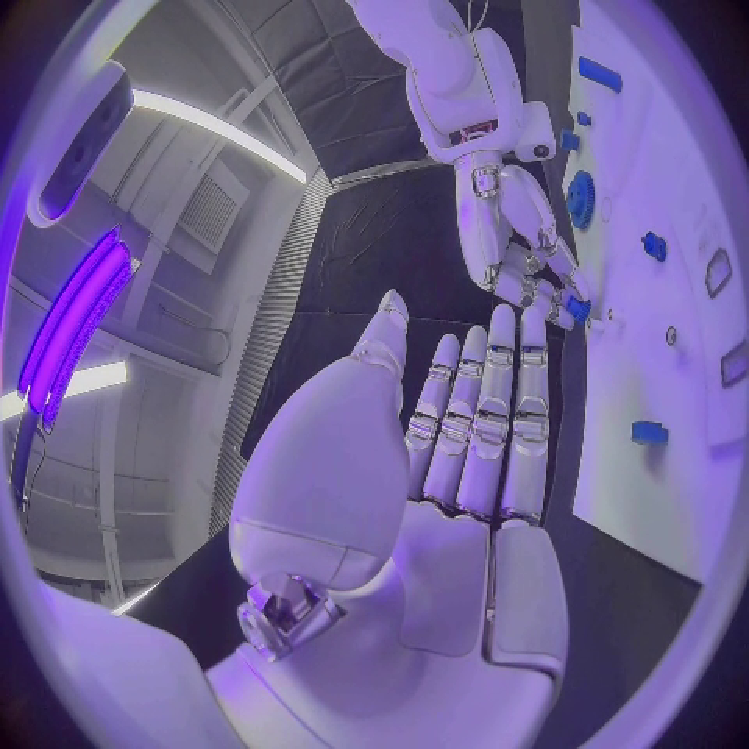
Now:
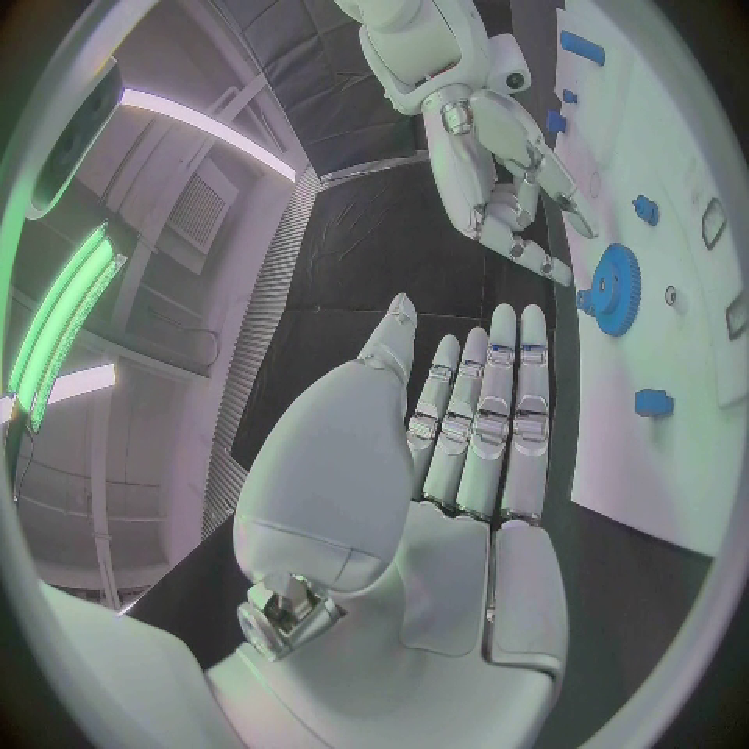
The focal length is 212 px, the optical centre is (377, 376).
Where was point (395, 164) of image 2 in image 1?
[405, 168]
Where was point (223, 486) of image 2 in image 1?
[232, 483]
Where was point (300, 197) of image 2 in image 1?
[311, 198]
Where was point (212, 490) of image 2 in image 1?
[221, 487]
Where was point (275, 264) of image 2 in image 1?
[286, 265]
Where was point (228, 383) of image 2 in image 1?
[239, 382]
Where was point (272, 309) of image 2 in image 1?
[282, 310]
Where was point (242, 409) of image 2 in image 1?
[252, 408]
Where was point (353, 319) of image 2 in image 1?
[363, 323]
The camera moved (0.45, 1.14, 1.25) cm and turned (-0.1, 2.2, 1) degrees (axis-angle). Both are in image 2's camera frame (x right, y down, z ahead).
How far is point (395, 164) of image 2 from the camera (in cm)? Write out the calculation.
In image 1: (405, 168)
Lens distortion: small
Corrected for the turn = (405, 168) rotated by (0.1, -2.2, -1) degrees = (393, 168)
Disparity in y = 168 - 164 = 4 px, too small to triangulate
Estimated depth ~ 100.8 cm
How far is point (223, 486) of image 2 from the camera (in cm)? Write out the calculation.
In image 1: (232, 483)
Lens distortion: too large to triangulate
Estimated depth ~ 107.8 cm
